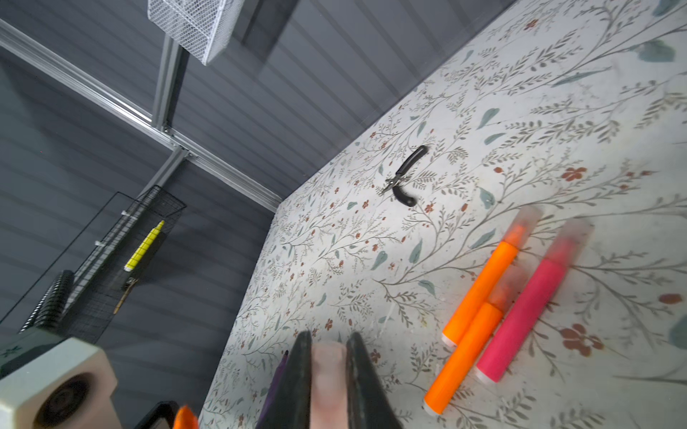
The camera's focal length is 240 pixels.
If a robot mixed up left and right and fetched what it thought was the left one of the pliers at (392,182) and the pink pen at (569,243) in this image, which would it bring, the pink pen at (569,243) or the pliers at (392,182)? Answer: the pink pen
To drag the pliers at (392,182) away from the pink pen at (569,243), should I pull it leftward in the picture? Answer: yes
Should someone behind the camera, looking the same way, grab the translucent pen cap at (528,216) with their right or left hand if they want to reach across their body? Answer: left
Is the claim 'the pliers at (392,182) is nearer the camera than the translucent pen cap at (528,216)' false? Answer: yes
